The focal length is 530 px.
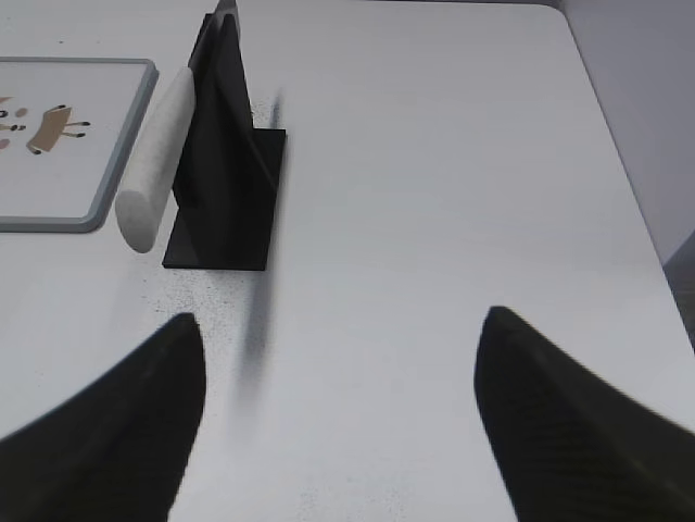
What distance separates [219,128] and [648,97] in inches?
13.56

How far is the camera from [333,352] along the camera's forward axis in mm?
360

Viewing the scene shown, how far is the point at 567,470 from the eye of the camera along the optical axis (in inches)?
3.11

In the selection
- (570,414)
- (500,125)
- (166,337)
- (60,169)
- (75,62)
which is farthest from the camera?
(75,62)

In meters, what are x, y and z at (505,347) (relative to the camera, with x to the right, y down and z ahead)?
(0.030, 0.020, 0.102)

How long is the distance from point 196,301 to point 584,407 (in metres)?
0.338

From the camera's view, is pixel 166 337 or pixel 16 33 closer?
pixel 166 337

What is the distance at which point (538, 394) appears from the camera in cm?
8.9

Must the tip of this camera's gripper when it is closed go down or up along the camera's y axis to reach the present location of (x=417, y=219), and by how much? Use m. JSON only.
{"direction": "up", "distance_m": 0.043}

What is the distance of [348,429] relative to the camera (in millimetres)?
329

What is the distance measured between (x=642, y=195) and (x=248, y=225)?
1.057 ft

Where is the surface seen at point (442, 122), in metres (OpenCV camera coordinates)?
(0.087, -0.111, 0.502)

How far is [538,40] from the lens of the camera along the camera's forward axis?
581 millimetres

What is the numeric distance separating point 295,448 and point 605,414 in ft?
0.897

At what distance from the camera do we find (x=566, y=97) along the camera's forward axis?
1.714 feet

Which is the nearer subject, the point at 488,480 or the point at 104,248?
the point at 488,480

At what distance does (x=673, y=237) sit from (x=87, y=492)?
1.410 ft

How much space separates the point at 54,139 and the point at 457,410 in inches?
16.16

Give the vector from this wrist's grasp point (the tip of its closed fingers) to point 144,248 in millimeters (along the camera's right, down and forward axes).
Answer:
(-98, -22, 138)

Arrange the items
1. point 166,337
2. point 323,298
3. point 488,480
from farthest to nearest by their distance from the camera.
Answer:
point 323,298 > point 488,480 > point 166,337

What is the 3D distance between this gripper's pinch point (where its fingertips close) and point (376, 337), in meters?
0.250

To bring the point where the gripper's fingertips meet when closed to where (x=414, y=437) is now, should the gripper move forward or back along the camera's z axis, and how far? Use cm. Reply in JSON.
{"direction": "forward", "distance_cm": 20.5}

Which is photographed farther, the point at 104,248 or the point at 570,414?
the point at 104,248

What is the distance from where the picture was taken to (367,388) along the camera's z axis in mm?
345

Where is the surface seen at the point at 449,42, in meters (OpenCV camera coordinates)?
(0.107, -0.213, 0.579)

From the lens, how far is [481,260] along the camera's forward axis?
40.6 cm

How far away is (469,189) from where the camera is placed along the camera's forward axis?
450mm
